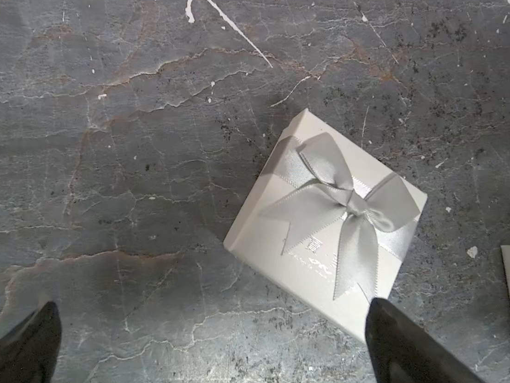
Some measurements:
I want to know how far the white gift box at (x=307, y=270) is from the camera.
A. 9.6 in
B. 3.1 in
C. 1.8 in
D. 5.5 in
D
